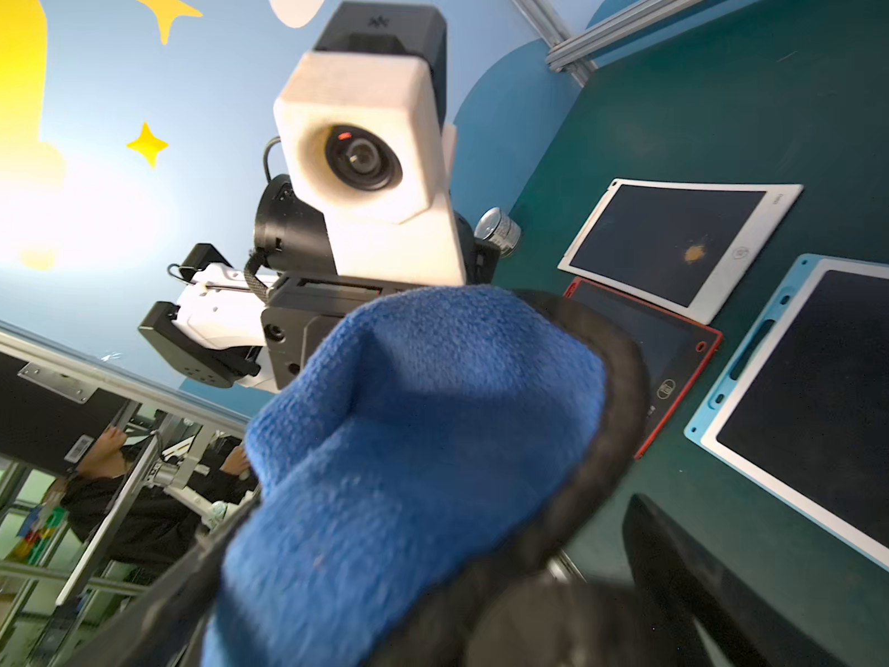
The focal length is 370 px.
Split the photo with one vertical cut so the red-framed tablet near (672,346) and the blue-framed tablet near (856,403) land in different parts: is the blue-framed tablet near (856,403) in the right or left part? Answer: right
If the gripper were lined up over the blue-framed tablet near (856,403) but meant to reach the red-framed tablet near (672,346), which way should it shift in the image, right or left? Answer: left
